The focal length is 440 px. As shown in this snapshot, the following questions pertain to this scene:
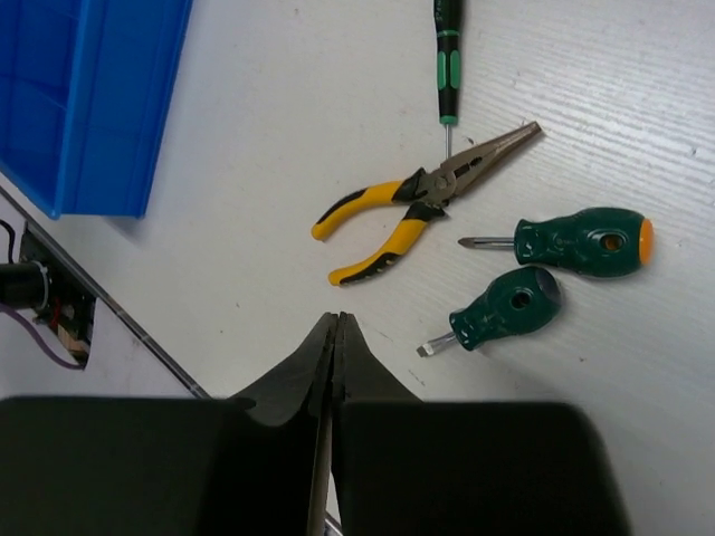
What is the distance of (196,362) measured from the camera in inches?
16.81

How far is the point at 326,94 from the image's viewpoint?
0.318m

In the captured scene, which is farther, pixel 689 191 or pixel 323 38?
pixel 323 38

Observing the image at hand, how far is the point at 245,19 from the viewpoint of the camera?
1.183 feet

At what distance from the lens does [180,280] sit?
432 millimetres

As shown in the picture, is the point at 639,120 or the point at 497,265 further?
the point at 497,265

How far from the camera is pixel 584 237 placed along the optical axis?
7.97 inches

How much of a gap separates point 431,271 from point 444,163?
6.7 cm

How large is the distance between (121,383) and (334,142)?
0.391 metres

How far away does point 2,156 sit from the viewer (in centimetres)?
47.0

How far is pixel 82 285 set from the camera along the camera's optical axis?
0.542m

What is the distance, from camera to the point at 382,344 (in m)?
0.304

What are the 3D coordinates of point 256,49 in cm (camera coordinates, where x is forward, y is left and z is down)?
(35.5, 8.3, -18.4)

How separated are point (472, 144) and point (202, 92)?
10.41 inches

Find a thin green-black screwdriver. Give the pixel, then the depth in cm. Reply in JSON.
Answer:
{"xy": [447, 56], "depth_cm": 25.5}

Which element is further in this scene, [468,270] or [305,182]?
[305,182]

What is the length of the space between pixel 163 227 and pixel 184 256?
44 millimetres

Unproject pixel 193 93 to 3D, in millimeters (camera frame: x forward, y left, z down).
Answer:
(403, 152, -168)

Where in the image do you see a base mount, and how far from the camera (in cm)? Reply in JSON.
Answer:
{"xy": [45, 302], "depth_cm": 56.9}
